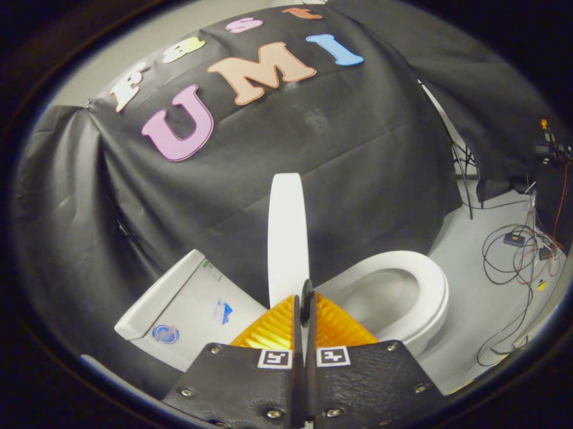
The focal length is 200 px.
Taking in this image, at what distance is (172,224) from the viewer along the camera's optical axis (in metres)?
0.727

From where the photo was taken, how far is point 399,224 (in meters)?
0.716

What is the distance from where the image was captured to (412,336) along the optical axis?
0.221 m

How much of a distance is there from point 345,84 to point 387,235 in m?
0.750

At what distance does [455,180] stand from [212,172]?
46.05 inches

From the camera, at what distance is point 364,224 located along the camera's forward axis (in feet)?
2.383

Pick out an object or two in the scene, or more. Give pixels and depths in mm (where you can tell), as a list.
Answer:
- white tank [185, 307]: 295 mm
- white toilet lid [287, 232]

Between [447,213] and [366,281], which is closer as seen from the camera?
[366,281]

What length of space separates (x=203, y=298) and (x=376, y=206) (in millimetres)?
682

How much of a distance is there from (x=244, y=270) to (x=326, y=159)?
612 millimetres

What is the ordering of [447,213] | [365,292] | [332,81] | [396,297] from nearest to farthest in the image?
[396,297]
[365,292]
[332,81]
[447,213]

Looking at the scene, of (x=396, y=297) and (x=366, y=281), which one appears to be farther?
(x=366, y=281)

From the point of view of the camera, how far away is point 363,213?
716 millimetres

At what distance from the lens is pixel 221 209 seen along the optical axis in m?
0.731

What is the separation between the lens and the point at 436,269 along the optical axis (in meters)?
0.293

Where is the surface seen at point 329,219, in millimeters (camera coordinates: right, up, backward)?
(164, -22, -733)

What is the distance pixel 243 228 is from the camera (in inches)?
29.55

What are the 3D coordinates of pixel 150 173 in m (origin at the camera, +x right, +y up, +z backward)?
(-0.596, 0.208, -0.683)
